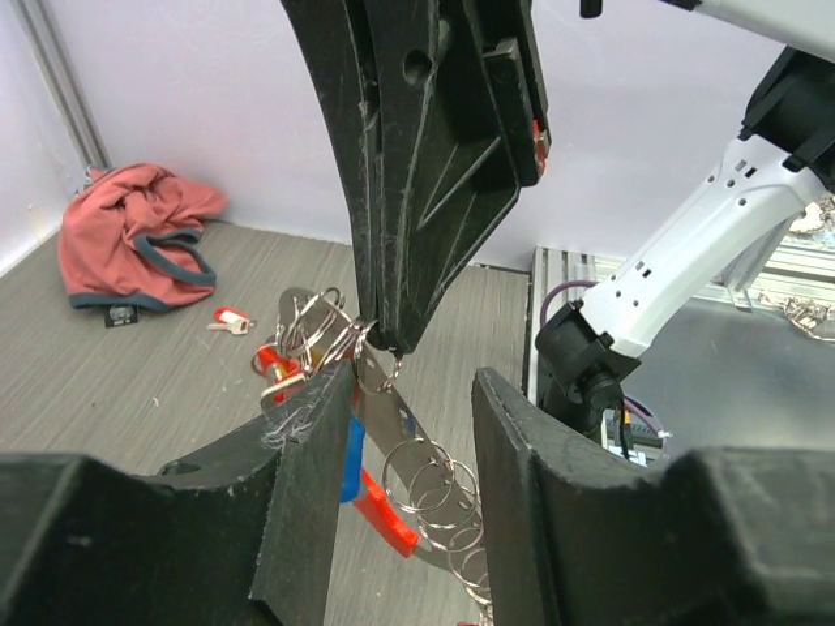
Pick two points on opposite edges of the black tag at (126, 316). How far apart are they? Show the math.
Actual span ≈ 4.0 cm
Opposite edges: (105, 316), (138, 316)
Apparent span = 138 - 105 = 33 px
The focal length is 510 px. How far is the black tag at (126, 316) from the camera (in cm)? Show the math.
Distance = focal length · actual span / apparent span = 510 · 4.0 / 33 = 61.8 cm
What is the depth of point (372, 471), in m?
0.510
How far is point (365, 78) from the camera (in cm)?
14.6
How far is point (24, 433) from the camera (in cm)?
51.6
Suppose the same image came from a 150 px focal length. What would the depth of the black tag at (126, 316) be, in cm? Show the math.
Distance = focal length · actual span / apparent span = 150 · 4.0 / 33 = 18.2 cm
